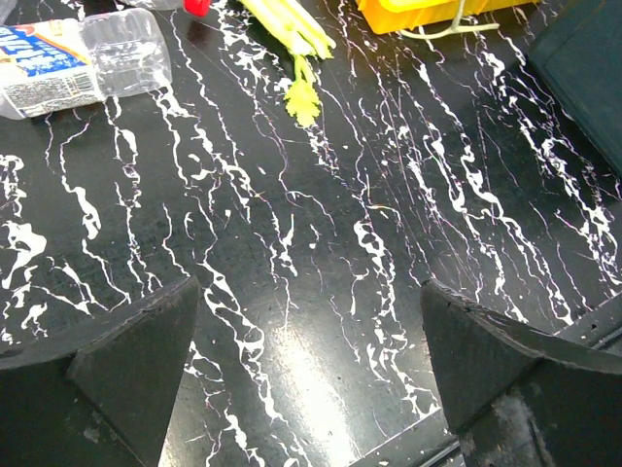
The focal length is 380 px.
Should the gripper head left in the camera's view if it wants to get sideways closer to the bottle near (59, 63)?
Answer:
yes
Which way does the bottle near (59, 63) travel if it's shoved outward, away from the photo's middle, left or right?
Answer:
left
